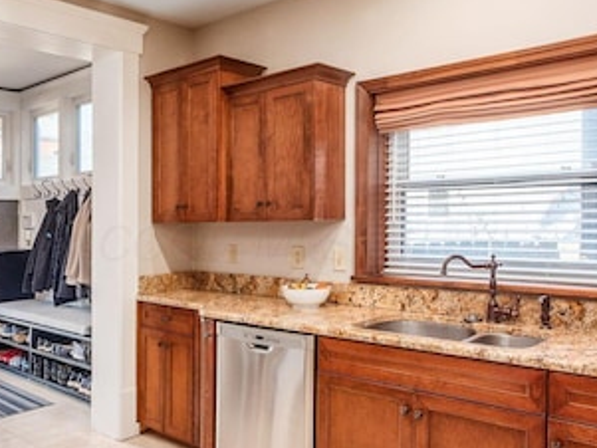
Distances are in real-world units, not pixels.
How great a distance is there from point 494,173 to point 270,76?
127cm

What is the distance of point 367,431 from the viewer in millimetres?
2588

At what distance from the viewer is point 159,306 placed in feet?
12.0

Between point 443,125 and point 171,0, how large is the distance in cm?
180

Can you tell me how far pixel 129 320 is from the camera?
12.3ft

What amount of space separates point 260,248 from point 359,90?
44.7 inches

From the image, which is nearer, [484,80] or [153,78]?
[484,80]

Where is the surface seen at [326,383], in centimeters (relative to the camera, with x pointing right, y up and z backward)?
(11, -70, -272)

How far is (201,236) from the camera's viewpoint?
4.22 m

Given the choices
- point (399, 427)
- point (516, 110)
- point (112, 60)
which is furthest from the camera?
point (112, 60)

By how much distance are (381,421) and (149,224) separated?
205cm

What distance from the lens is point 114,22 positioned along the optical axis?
3.66 metres

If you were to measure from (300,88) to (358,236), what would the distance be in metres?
0.85

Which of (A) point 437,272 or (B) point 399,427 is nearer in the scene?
(B) point 399,427

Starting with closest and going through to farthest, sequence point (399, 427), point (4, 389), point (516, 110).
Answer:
point (399, 427)
point (516, 110)
point (4, 389)

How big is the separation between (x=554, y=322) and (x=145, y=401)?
2351 mm

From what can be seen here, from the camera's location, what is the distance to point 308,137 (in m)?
3.31

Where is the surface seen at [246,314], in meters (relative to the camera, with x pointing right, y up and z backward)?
(-0.27, -0.45, -3.04)

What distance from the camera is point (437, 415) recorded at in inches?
94.5

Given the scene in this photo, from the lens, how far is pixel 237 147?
3.63m

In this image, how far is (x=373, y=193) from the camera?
3.39m

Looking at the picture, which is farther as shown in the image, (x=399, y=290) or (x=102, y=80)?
(x=102, y=80)

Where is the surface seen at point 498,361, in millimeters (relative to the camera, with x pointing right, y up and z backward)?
(682, -482, -2233)
